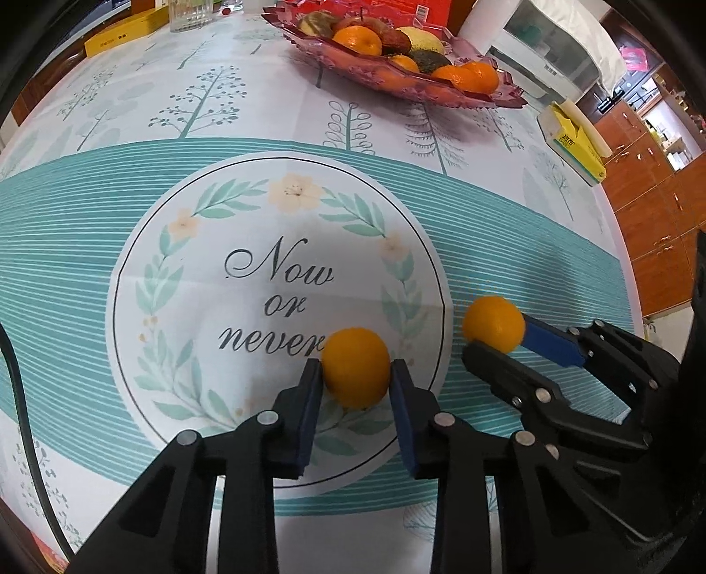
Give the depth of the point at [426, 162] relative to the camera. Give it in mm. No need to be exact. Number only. 193
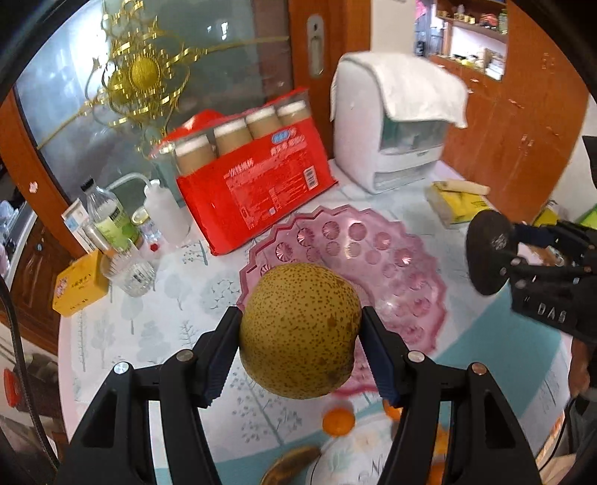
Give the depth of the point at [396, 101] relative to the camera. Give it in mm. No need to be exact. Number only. 276
